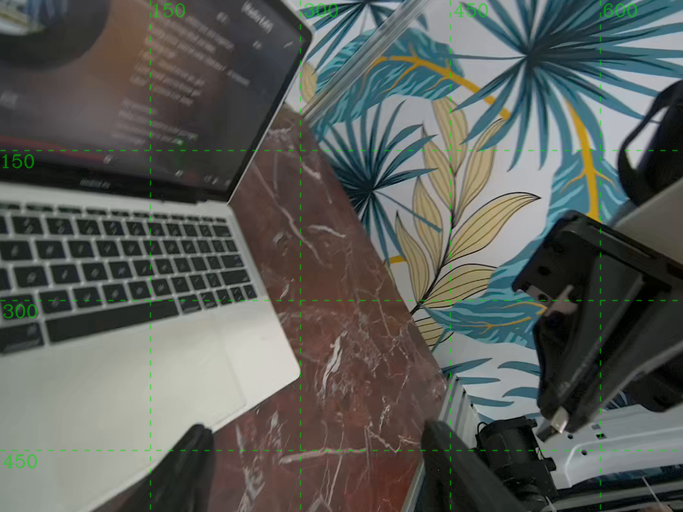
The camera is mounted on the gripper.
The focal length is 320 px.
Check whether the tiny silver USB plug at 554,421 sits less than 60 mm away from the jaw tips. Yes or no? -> No.
